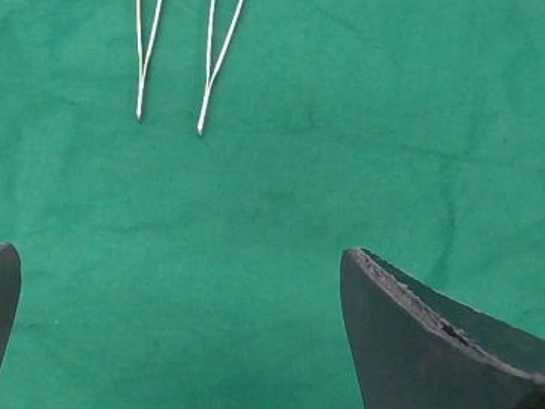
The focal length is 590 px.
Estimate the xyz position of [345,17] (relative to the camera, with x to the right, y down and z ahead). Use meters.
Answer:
(0.041, -0.106, 0.339)

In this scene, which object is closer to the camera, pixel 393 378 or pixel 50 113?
pixel 393 378

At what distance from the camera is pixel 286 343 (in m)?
0.319

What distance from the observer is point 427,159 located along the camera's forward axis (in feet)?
1.094

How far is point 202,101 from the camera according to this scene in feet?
1.079

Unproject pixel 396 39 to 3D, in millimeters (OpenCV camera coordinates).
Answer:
(69, -93, 339)

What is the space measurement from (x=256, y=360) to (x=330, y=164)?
113 mm

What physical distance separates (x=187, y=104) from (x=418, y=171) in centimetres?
13.2

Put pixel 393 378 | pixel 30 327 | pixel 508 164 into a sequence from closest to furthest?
pixel 393 378 < pixel 30 327 < pixel 508 164

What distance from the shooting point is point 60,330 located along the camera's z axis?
312 mm

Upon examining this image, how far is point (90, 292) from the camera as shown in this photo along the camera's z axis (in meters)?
0.315

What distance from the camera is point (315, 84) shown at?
334 mm

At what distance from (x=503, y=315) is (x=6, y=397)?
0.270 m

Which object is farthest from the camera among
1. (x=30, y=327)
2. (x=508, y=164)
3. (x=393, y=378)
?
(x=508, y=164)

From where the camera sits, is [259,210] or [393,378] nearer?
[393,378]

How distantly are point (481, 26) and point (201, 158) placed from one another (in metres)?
0.174

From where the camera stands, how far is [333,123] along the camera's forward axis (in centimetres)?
33.2

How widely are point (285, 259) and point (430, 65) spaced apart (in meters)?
0.136

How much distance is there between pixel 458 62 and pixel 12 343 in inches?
11.51

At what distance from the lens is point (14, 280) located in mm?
139

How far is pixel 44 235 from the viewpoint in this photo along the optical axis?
0.317m

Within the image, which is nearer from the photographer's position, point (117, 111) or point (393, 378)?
point (393, 378)

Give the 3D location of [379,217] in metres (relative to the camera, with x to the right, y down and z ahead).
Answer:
(0.057, 0.007, 0.329)
